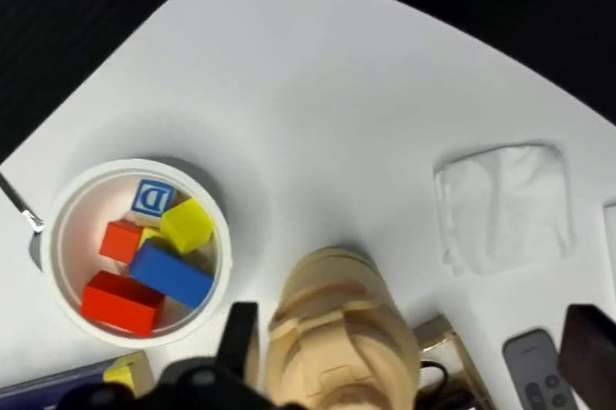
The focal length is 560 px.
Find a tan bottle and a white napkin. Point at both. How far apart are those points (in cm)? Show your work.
Tan bottle: at (343, 359), depth ≈ 27.5 cm
White napkin: at (503, 204), depth ≈ 50.2 cm
Offset across the image ≈ 18.7 cm
Depth offset = 50.2 - 27.5 = 22.7 cm
Distance = √(offset across the image² + depth offset²) = √(18.7² + 22.7²) = 29.4 cm
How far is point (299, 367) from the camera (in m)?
0.282
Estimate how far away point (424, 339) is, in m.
0.501
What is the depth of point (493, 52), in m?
0.485
